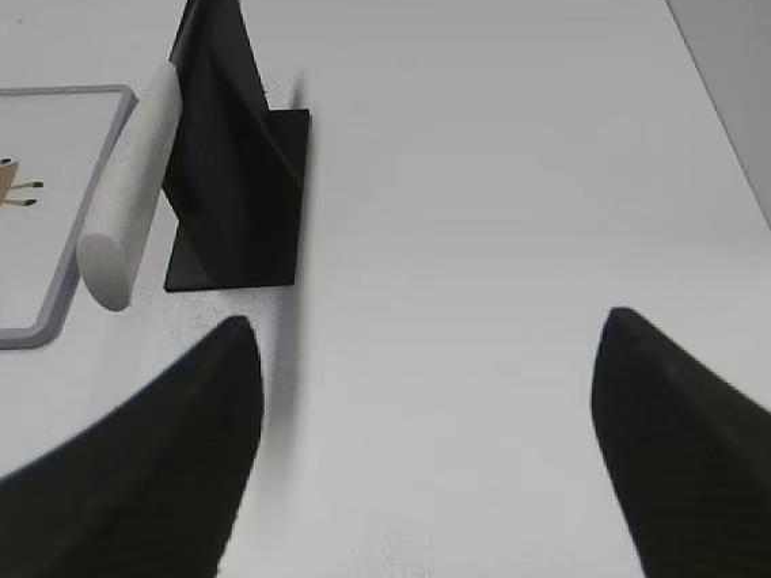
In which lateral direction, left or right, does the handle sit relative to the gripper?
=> left
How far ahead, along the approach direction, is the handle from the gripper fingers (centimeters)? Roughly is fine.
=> 14
